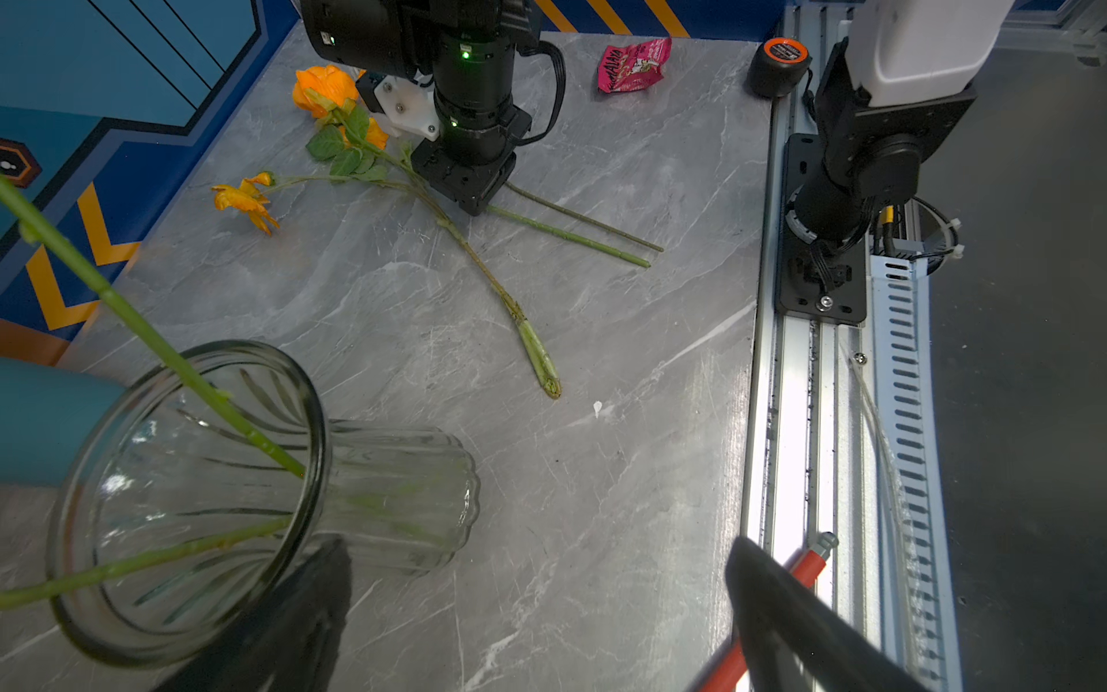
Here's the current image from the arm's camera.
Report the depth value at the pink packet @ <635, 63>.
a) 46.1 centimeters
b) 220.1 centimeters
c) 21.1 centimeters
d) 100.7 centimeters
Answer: a)
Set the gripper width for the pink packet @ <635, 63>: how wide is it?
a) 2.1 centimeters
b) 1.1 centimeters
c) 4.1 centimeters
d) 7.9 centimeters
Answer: d)
